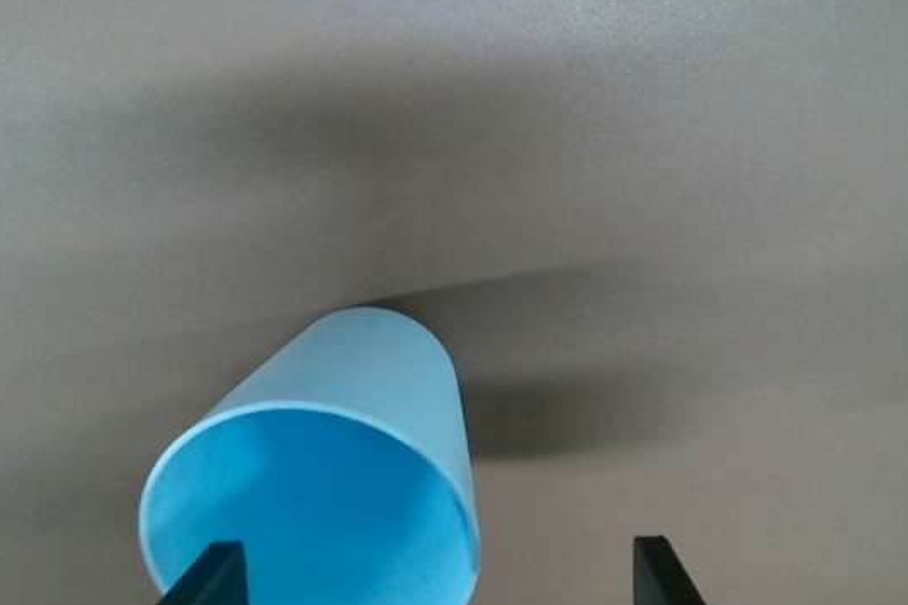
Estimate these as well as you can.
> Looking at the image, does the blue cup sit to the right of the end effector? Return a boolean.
false
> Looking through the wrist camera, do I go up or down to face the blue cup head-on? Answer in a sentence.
To line up on the blue cup, the camera view shows the gripper should go down.
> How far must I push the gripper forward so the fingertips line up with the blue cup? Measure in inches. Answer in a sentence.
Along the gripper's pointing direction, the blue cup lies ahead of the fingertips by 1.0 inches.
